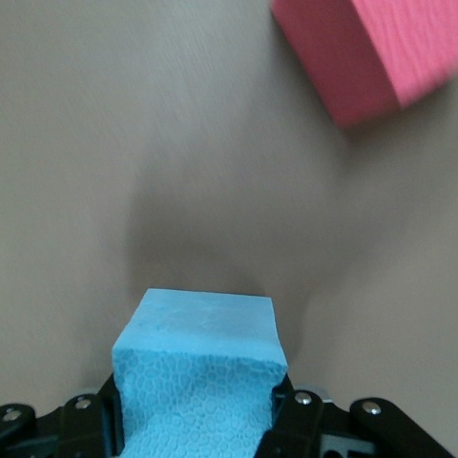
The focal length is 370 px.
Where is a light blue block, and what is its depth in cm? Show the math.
Pixel: (199, 360)
Endpoints: (114, 373), (284, 373)
Apparent span = 284 - 114 = 170 px
Physical span ≈ 5.5 cm
Distance = focal length · physical span / apparent span = 370 · 5.5 / 170 = 12.0 cm
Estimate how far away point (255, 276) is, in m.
0.177
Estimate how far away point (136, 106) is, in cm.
16.4
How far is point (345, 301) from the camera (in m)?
0.181
